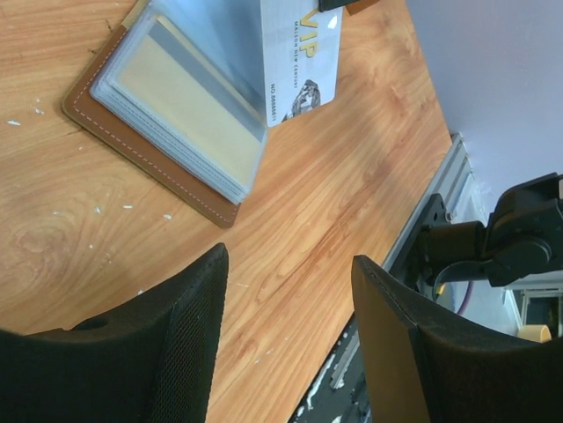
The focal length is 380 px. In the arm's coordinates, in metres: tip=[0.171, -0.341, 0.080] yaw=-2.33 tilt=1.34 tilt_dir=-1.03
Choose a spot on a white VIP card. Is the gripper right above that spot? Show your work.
White VIP card: at (302, 30)
Where the gripper would land: (186, 280)
Gap right in the picture ≈ 0.010 m
Gap up in the picture ≈ 0.128 m
Picture right, in the arm's axes = (cos(yaw), sin(yaw)) = (cos(-2.33), sin(-2.33)) = (-0.688, -0.725)
Picture up, in the arm's axes = (-sin(yaw), cos(yaw)) = (0.725, -0.688)
Move = gap right * picture right + gap up * picture up = 0.010 * (-0.688, -0.725) + 0.128 * (0.725, -0.688) = (0.086, -0.095) m
Goal = tip + move = (0.171, -0.341) + (0.086, -0.095) = (0.257, -0.436) m
Distance to move = sqrt(0.086^2 + (-0.095)^2) = 0.128 m
Lined up (within 0.02 m)? 0.128 >= 0.02, so no
